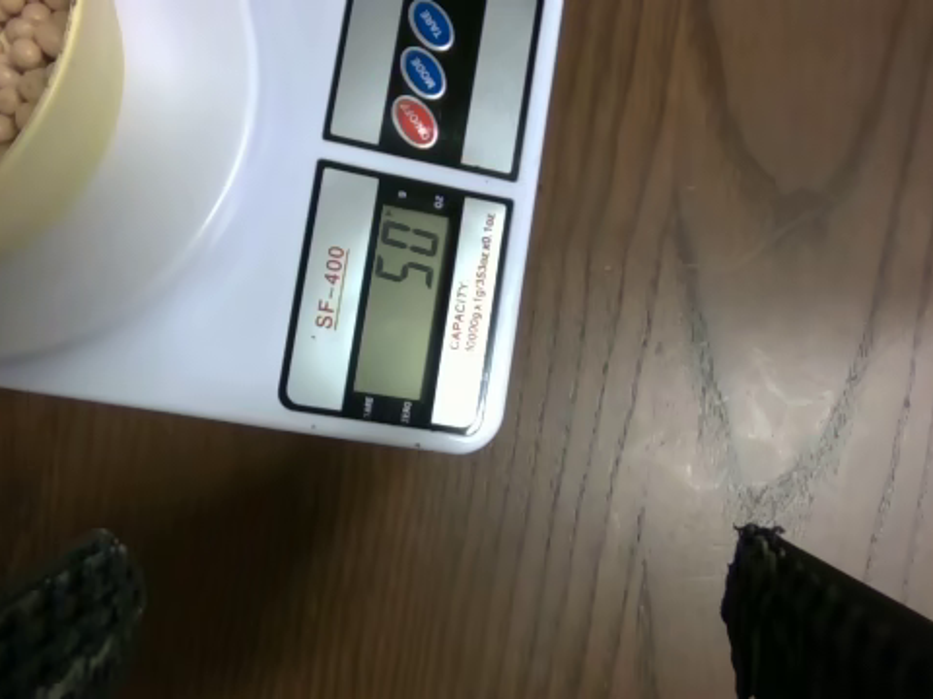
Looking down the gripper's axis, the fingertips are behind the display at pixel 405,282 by 0.095 metres.
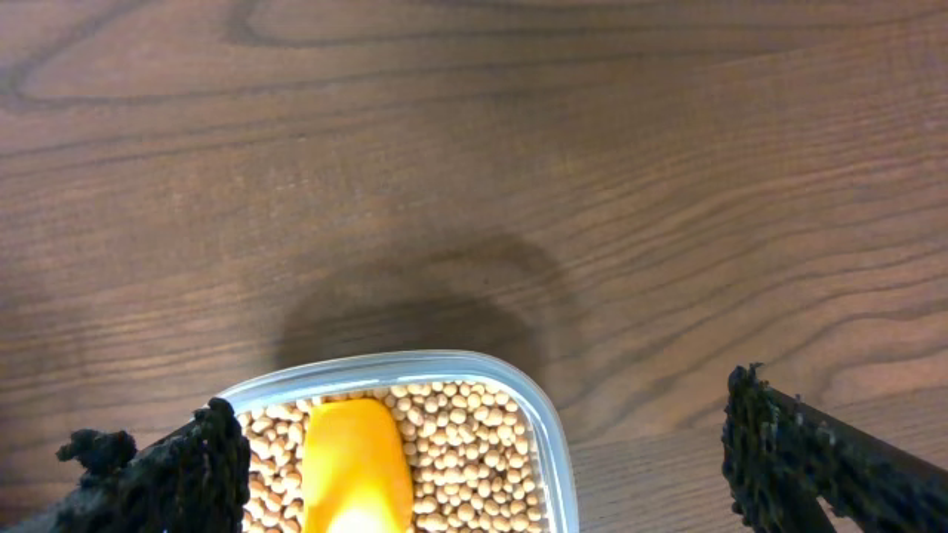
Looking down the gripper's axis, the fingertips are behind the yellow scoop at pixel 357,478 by 0.057 metres.
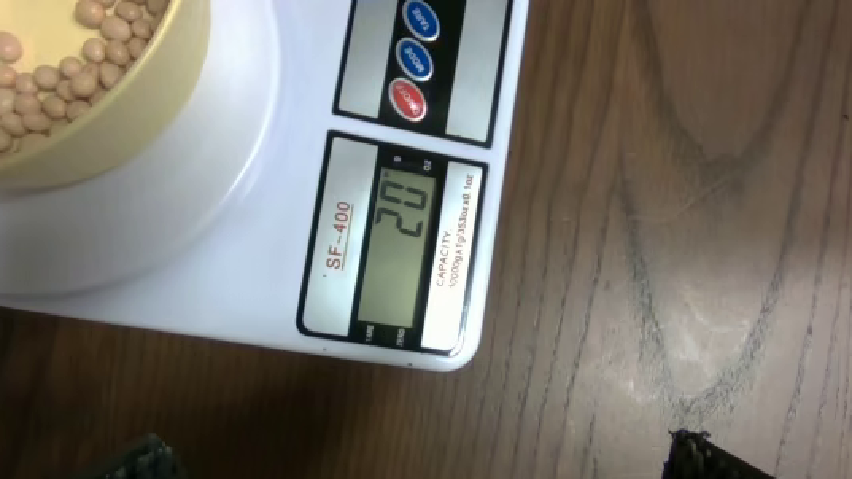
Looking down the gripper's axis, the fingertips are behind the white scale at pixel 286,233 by 0.087 metres.
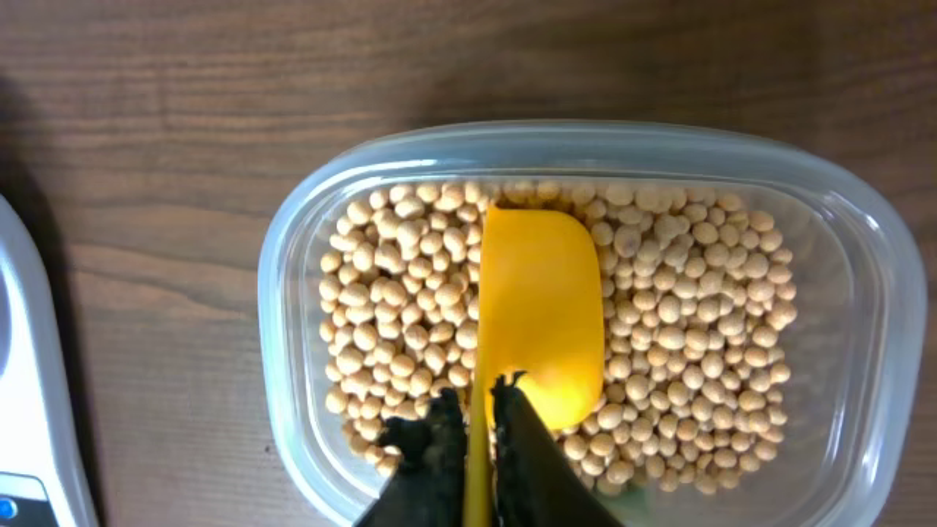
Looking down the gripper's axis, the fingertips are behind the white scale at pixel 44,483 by 0.090 metres.
